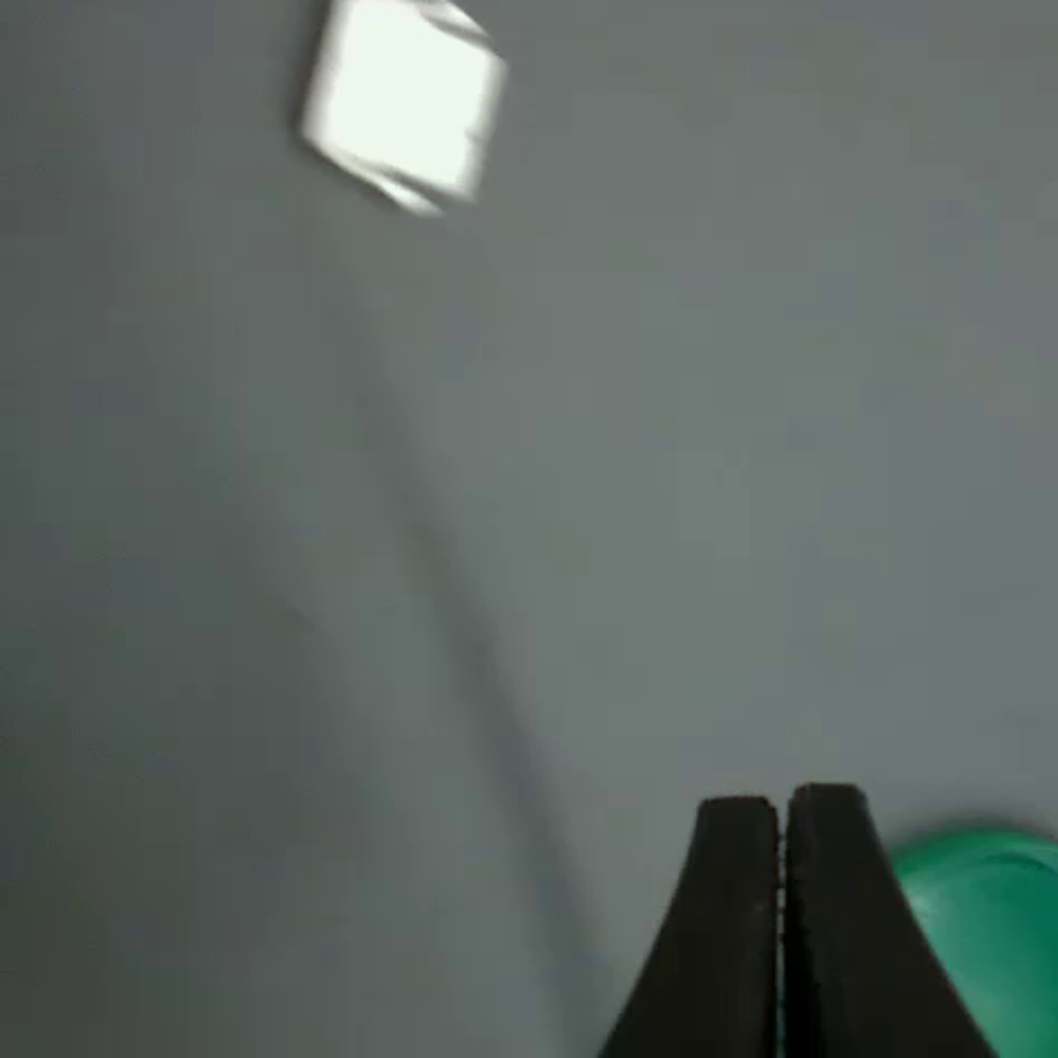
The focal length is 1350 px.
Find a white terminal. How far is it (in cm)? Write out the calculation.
Pixel: (407, 94)
Edge pixels: (309, 75), (493, 121)
Apparent span = sqrt((493 - 309)**2 + (121 - 75)**2) = 190 px
Physical span ~ 2.9 cm
Distance from the camera = focal length * physical span / apparent span = 1350 * 2.9 / 190 = 20.6 cm
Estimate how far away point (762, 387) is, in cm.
25.3
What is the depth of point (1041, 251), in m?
0.270
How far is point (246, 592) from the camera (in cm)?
22.6
